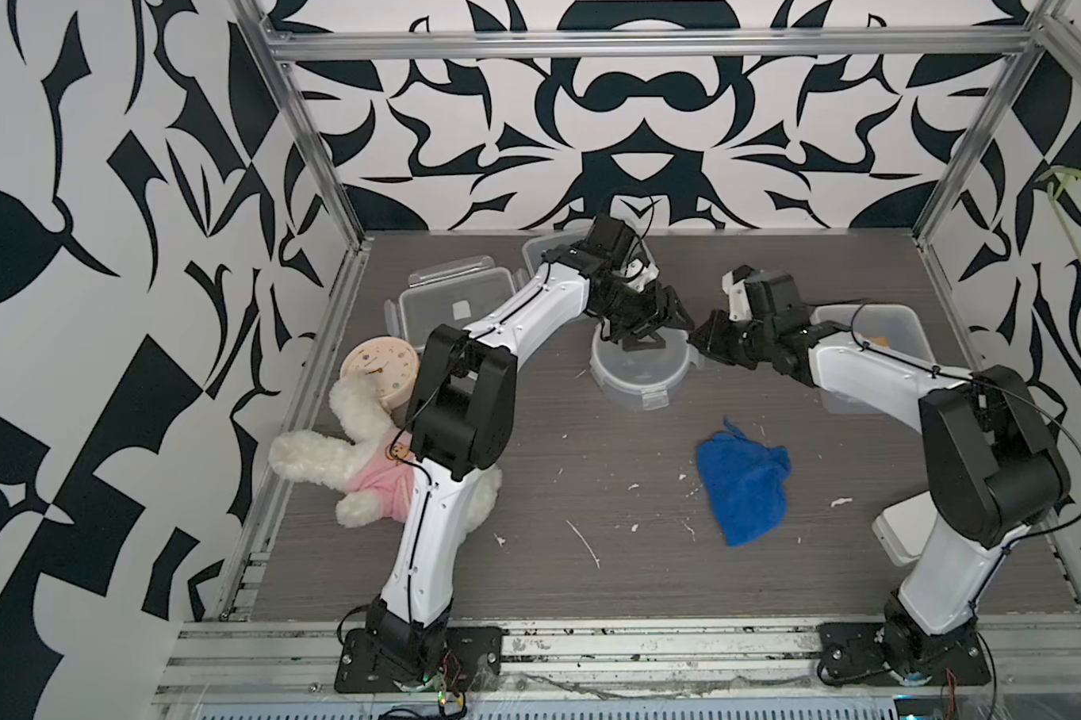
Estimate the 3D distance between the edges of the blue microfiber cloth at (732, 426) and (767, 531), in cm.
16.3
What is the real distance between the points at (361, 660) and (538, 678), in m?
0.222
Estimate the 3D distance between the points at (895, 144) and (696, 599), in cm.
85.7
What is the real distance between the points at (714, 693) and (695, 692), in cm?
2.3
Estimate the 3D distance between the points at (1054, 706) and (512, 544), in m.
0.700
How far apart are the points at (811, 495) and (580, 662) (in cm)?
39.0
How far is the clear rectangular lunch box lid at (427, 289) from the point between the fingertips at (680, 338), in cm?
49.8
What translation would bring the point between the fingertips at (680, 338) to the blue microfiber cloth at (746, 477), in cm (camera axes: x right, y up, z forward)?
8.6, -19.3, -8.2
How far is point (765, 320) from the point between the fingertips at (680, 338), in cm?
20.7
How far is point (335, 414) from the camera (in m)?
0.894
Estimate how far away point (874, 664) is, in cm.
74.3
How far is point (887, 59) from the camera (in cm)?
99.0
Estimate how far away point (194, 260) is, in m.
0.806
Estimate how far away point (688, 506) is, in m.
0.883
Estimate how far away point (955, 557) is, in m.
0.567
